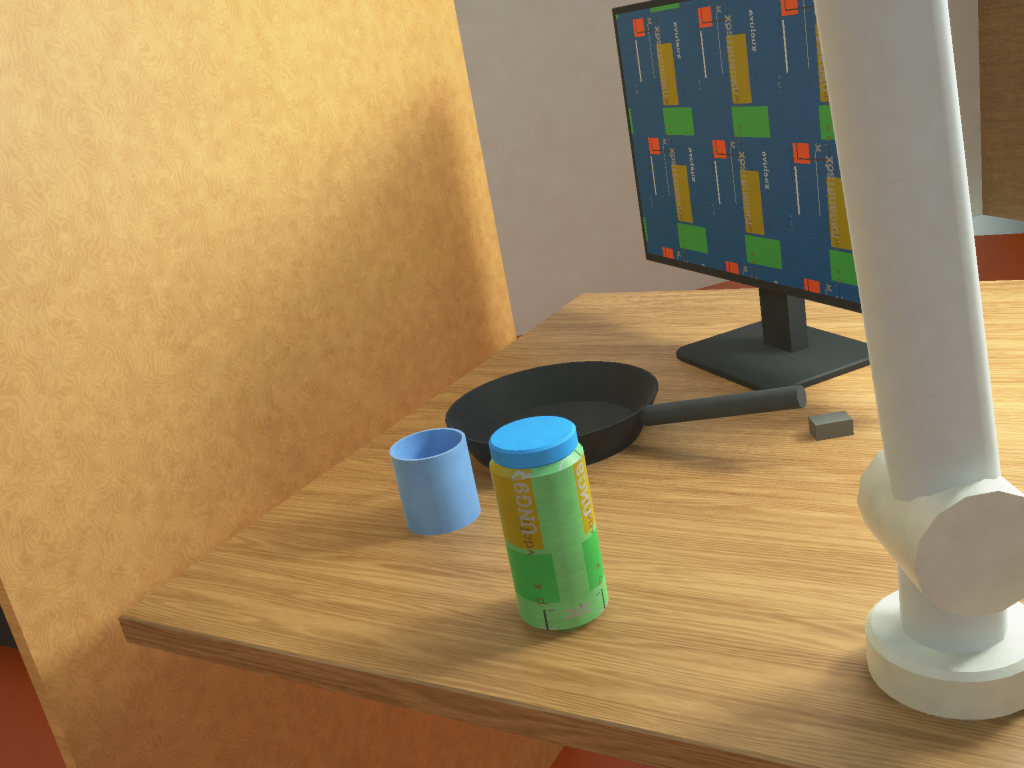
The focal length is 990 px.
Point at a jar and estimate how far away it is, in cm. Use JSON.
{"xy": [548, 523], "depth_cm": 71.6}
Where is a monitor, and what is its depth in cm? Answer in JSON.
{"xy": [742, 175], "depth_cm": 117.0}
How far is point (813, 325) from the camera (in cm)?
131.1
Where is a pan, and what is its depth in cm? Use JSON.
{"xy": [596, 405], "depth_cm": 117.0}
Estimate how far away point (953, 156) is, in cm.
50.2
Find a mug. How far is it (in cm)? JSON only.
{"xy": [435, 481], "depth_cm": 92.2}
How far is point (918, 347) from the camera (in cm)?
53.4
